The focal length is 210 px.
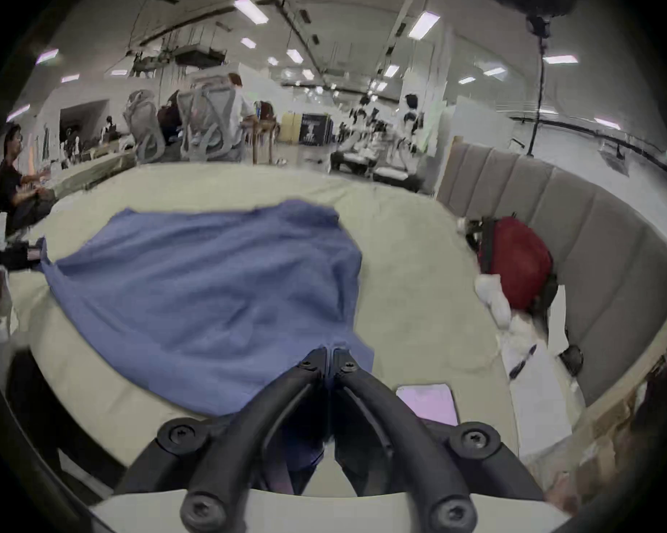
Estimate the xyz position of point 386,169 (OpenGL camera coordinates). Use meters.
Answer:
(0.761, 1.407, -2.703)

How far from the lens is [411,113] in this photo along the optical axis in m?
2.09

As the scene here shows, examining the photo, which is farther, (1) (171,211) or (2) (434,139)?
(2) (434,139)

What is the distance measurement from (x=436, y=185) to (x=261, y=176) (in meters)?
2.72

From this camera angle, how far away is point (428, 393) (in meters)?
0.18

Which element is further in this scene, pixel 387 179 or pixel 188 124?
pixel 387 179

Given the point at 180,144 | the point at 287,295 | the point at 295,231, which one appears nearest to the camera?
the point at 287,295

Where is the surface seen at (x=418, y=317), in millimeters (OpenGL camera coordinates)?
(128, -77, -288)

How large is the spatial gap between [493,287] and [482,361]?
0.18 m

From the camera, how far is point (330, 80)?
480.3 cm

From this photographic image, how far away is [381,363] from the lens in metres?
0.22

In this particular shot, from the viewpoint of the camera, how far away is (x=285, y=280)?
0.29m

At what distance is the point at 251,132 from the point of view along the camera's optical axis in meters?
1.57

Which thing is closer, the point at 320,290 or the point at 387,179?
the point at 320,290

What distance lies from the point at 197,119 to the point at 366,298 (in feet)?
5.60

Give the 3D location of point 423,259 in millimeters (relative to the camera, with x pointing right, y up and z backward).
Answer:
(199, 14, -430)

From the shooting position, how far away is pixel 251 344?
207 millimetres

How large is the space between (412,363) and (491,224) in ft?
1.45

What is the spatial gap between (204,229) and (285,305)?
254mm

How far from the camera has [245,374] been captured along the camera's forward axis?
0.574 feet

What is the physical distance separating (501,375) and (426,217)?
0.59 m

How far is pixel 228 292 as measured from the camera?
10.06 inches

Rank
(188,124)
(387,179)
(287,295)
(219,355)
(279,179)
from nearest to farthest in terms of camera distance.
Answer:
(219,355) < (287,295) < (279,179) < (188,124) < (387,179)
